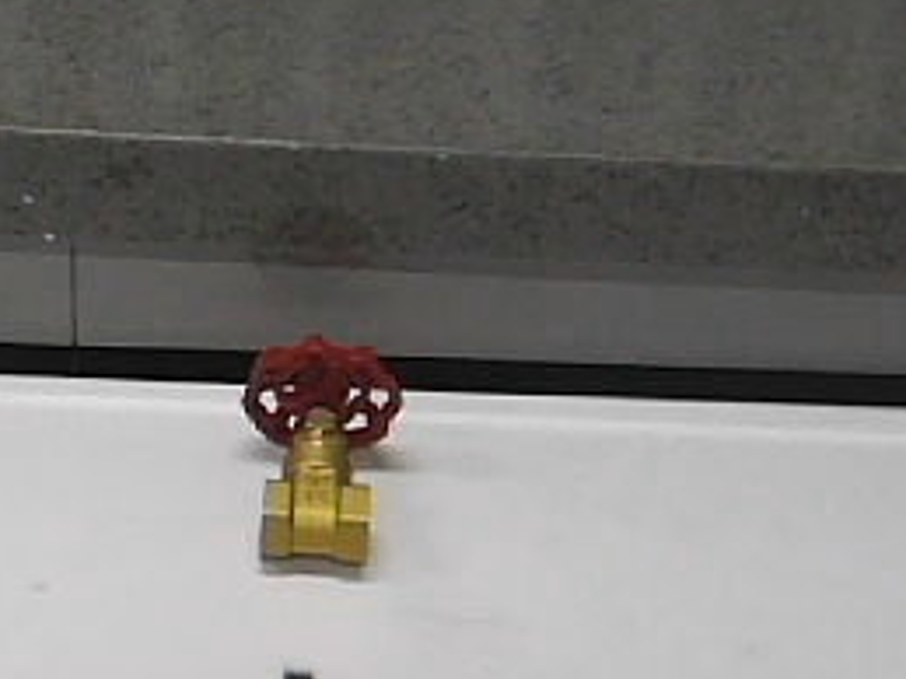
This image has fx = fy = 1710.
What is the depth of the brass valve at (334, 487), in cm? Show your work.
Physical span ≈ 2.9 cm
Opposite edges: (274, 482), (368, 490)
Span in pixels = sqrt((368 - 274)^2 + (490 - 482)^2) = 94 px
Distance from the camera = focal length * physical span / span in pixels = 1710 * 2.9 / 94 = 52.8 cm
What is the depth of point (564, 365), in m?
0.623
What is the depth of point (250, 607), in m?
0.519
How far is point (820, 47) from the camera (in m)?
0.638
